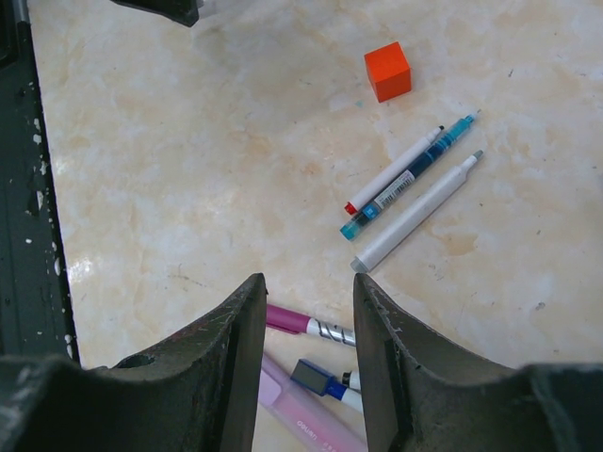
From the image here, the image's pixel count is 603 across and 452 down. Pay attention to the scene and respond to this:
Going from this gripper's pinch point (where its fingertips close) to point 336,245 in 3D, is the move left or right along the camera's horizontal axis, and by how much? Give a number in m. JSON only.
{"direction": "right", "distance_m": 0.021}

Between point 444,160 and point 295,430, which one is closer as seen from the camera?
point 295,430

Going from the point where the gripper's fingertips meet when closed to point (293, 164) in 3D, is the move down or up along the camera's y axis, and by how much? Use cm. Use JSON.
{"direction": "up", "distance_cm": 6.6}

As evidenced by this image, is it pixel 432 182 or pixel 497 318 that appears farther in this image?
pixel 432 182

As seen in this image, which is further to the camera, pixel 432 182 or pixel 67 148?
pixel 67 148

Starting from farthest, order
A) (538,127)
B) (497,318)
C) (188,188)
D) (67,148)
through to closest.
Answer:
(67,148) → (188,188) → (538,127) → (497,318)

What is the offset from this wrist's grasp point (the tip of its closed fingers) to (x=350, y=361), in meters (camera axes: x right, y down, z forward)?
(0.028, 0.062, 0.101)

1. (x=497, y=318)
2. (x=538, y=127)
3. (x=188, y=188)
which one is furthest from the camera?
(x=188, y=188)

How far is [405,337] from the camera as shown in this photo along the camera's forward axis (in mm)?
88

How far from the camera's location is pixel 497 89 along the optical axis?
27.1 centimetres

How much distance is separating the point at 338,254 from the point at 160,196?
14.9 centimetres

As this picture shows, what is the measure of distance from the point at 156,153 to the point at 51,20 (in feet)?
0.70

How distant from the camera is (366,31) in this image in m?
0.31

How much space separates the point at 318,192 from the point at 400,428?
0.23 metres

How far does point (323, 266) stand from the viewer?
270 millimetres

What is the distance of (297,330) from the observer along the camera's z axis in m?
0.26

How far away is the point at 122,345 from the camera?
29.4 cm

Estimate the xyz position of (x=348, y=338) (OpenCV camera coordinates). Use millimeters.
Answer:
(29, 69, 249)

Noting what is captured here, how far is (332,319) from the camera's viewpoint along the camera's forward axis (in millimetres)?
260

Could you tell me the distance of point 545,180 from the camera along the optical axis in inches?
9.71

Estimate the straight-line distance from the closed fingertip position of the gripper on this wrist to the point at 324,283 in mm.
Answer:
120

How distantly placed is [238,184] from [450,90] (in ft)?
0.54

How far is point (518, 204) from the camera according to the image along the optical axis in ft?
0.81

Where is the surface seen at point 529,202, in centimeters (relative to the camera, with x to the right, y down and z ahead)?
(14.2, -1.4, 24.6)

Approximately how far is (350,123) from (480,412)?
268 millimetres

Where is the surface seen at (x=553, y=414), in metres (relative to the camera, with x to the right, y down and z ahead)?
(0.020, 0.015, 0.031)

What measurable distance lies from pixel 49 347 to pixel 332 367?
0.21m
